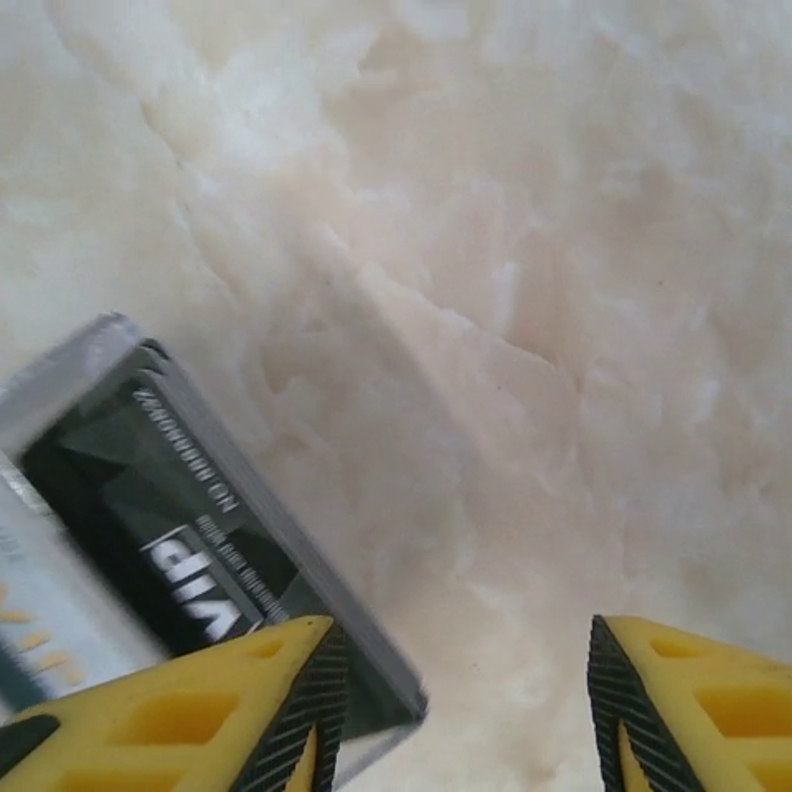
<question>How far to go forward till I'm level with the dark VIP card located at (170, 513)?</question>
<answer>around 3.6 cm</answer>
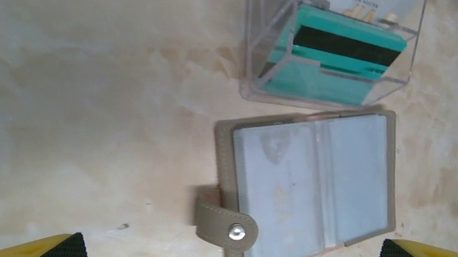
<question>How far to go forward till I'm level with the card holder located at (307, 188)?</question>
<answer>around 11.2 cm</answer>
